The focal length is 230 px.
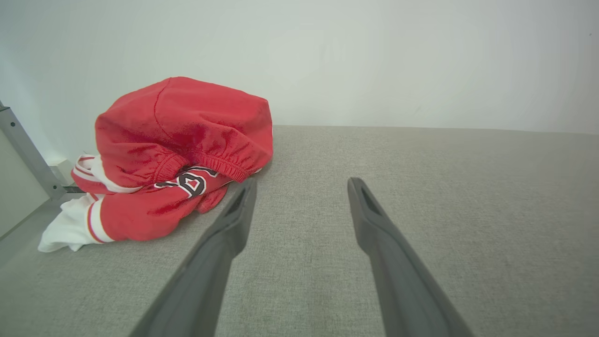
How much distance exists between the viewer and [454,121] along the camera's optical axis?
2.025 ft

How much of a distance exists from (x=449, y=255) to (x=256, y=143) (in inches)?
9.74

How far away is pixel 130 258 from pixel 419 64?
677mm

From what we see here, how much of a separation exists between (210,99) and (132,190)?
13.4 centimetres

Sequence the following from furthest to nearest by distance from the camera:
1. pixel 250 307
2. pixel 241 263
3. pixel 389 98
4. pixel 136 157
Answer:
1. pixel 389 98
2. pixel 136 157
3. pixel 241 263
4. pixel 250 307

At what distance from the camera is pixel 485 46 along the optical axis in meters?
0.518

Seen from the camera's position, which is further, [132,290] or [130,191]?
[130,191]

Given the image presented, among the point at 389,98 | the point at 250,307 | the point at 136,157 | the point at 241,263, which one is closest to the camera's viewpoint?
the point at 250,307

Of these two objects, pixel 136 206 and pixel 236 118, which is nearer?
pixel 136 206

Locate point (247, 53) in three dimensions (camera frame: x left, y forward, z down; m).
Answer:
(0.130, 0.564, -0.318)

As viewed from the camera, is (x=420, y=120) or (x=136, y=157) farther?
(x=420, y=120)

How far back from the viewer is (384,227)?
3.06 inches

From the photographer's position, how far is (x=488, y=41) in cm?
51.2

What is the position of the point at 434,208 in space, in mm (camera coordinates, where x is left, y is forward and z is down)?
(-151, 248, 32)

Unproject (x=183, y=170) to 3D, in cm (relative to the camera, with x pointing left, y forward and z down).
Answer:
(13.2, 25.7, -1.0)

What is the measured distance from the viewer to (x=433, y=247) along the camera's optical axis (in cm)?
21.2

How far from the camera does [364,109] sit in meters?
0.618

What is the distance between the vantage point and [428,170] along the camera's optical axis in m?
0.306

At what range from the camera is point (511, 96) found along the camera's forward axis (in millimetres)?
571

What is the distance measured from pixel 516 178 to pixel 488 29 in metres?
0.436

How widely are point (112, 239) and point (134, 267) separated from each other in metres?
0.039

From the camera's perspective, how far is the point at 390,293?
63 millimetres

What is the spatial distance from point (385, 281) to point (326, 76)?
594 mm
